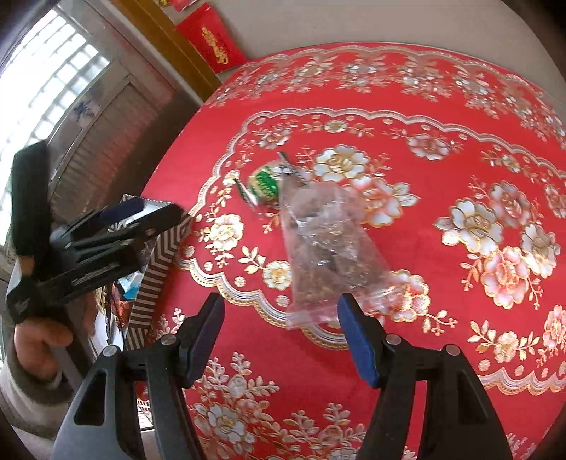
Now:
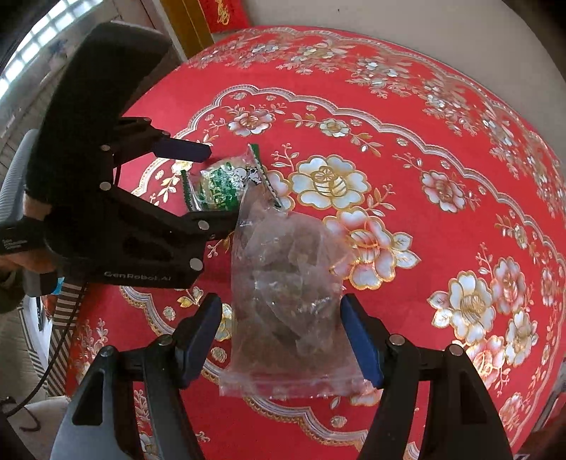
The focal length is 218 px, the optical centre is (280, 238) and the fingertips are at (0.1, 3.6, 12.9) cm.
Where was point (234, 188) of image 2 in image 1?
[275, 181]
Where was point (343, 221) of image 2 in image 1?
[355, 186]
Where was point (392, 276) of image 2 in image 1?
[400, 214]
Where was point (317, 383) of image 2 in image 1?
[361, 303]
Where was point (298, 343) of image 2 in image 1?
[339, 265]
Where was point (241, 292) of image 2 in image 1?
[291, 246]
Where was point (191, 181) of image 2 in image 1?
[243, 185]
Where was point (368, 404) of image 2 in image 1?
[408, 320]
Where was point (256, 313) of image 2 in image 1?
[304, 254]
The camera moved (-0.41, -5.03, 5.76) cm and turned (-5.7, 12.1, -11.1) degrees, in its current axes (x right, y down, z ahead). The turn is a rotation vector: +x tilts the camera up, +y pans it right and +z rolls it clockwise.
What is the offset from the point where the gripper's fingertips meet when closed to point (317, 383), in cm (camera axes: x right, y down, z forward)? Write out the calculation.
Match in image 1: (361, 303)
Lens distortion: too large to triangulate
Estimated depth ≈ 11.5 cm
Right of the camera ≈ 2.4 cm
Down from the camera ≈ 9.2 cm
From the fingertips = (right, down, depth) − fingertips = (2.4, 9.2, 11.5) − (0.1, 3.6, 12.9) = (2.3, 5.6, -1.4) cm
If I closed now, would that point be between the fingertips? no
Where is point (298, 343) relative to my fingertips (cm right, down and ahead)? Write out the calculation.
Match in image 1: (339, 265)
Lens distortion: too large to triangulate
Estimated depth ≈ 11.1 cm
Right of the camera ≈ 1.0 cm
Down from the camera ≈ 5.8 cm
From the fingertips = (right, down, depth) − fingertips = (1.0, 5.8, 11.1) − (0.1, 3.6, 12.9) = (0.9, 2.2, -1.8) cm
If I closed now, would that point be between the fingertips? maybe
